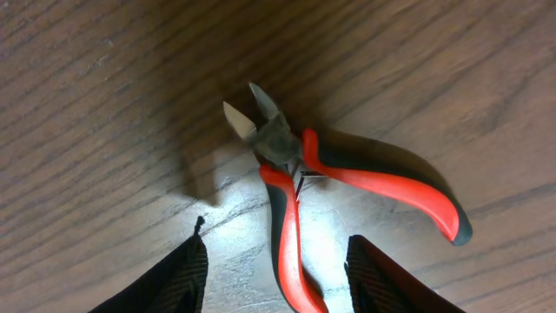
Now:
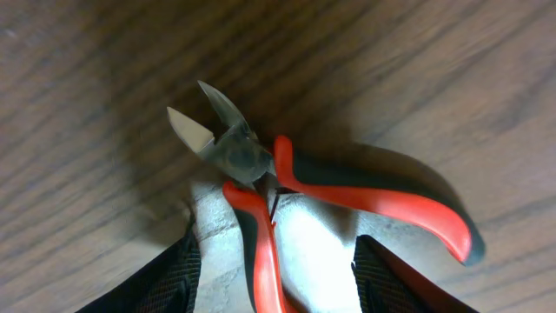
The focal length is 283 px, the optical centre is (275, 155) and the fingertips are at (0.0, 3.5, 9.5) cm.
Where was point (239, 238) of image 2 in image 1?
[267, 214]
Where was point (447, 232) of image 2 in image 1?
[441, 214]
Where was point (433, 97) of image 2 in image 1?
[428, 103]
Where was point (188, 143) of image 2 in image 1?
[236, 130]
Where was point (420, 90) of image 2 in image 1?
[418, 97]
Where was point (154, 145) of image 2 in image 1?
[205, 133]
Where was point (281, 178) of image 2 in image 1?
[307, 161]
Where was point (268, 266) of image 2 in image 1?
[291, 239]
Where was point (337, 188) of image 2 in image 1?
[352, 171]
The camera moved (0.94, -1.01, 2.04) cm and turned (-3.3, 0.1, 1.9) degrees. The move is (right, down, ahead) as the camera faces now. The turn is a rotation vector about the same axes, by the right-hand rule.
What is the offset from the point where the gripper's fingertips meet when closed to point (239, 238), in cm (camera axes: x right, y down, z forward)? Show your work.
In image 1: (267, 214)
Lens distortion: small
Without the rotation = (267, 214) rotated by (3.3, -0.1, -1.9) degrees = (268, 197)
Shift in y = 197 − 238 = -41 px
Pixels from centre = 197 − 155 = 42 px
Depth = (focal length × move down − pixels from centre × move ahead) ÷ shift = (283 × (-1.01) − 42 × 2.04) ÷ (-41) = (-285.83 − 85.68) ÷ (-41) = -371.51 ÷ (-41) = 9.1 cm
Right of the camera = (x − centre x) × depth ÷ focal length = (239 − 275) × 9.1 ÷ 283 = -1.2 cm
Down from the camera = (y − centre y) × depth ÷ focal length = (238 − 155) × 9.1 ÷ 283 = 2.7 cm
Offset = (right, down, depth) − fingertips = (-1.2, 2.7, 9.1) − (0.0, 3.5, 9.5) = (-1.2, -0.8, -0.4) cm
If I closed now, would that point be between the fingertips? yes
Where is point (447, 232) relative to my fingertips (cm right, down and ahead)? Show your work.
In image 1: (441, 214)
Lens distortion: small
Without the rotation = (441, 214) rotated by (3.3, -0.1, -1.9) degrees = (440, 192)
Shift in y = 192 − 232 = -40 px
Pixels from centre = 192 − 155 = 37 px
Depth = (focal length × move down − pixels from centre × move ahead) ÷ shift = (283 × (-1.01) − 37 × 2.04) ÷ (-40) = (-285.83 − 75.48) ÷ (-40) = -361.31 ÷ (-40) = 9.0 cm
Right of the camera = (x − centre x) × depth ÷ focal length = (447 − 275) × 9.0 ÷ 283 = 5.5 cm
Down from the camera = (y − centre y) × depth ÷ focal length = (232 − 155) × 9.0 ÷ 283 = 2.4 cm
Offset = (right, down, depth) − fingertips = (5.5, 2.4, 9.0) − (0.0, 3.5, 9.5) = (5.5, -1.1, -0.5) cm
If I closed now, would that point be between the fingertips? no
